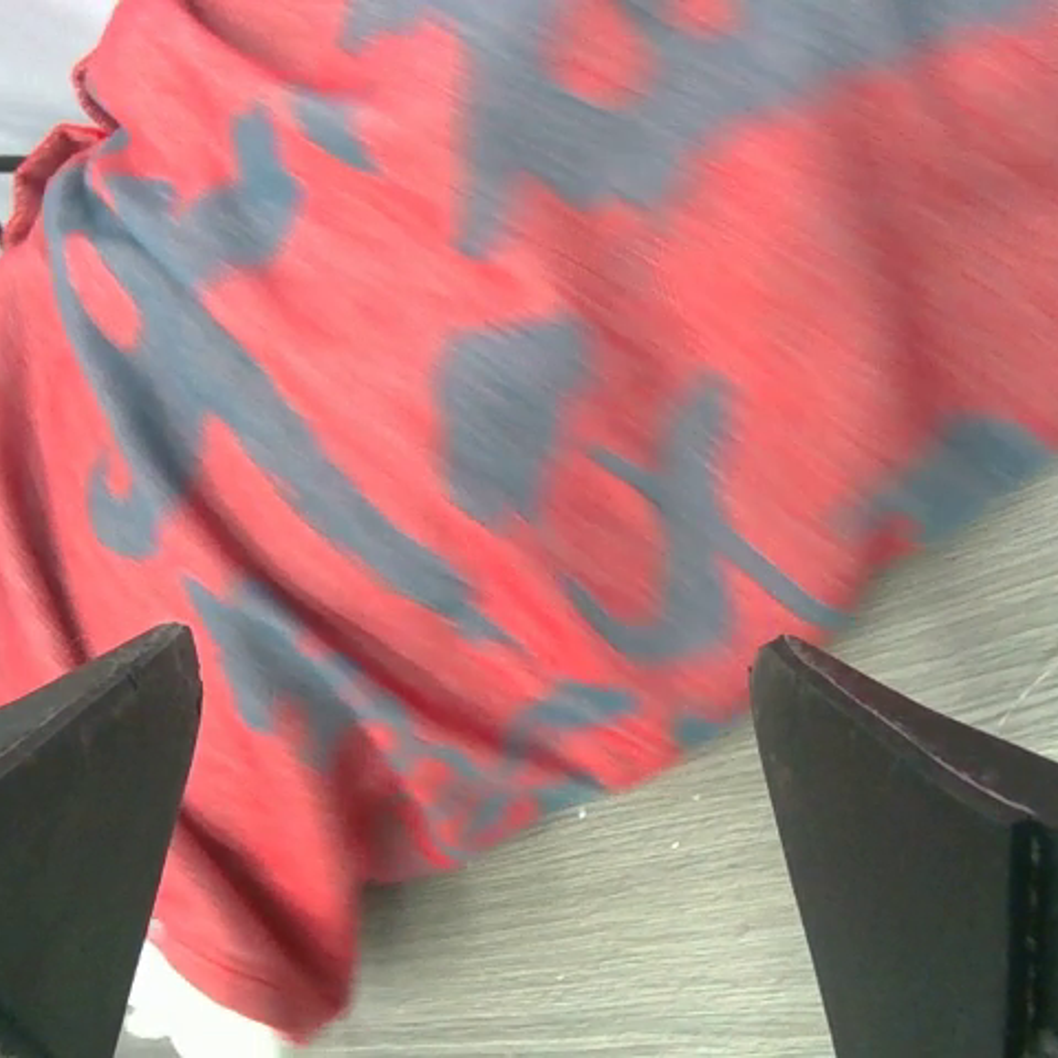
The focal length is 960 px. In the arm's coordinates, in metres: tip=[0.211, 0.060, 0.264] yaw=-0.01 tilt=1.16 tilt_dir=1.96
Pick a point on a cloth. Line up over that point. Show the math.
Cloth: at (545, 318)
Where the gripper would land: (953, 659)
Gap right in the picture ~ -0.059 m
Gap up in the picture ~ 0.096 m
Picture right, in the arm's axes = (cos(yaw), sin(yaw)) = (cos(-0.01), sin(-0.01)) = (1.000, -0.010)
Picture up, in the arm's axes = (-sin(yaw), cos(yaw)) = (0.010, 1.000)
Move = gap right * picture right + gap up * picture up = -0.059 * (1.000, -0.010) + 0.096 * (0.010, 1.000) = (-0.058, 0.097) m
Target = tip + move = (0.211, 0.060) + (-0.058, 0.097) = (0.153, 0.157) m
Length of the move = sqrt((-0.058)**2 + 0.097**2) = 0.113 m
Lined up already (within 0.02 m)? 0.113 >= 0.02, so no
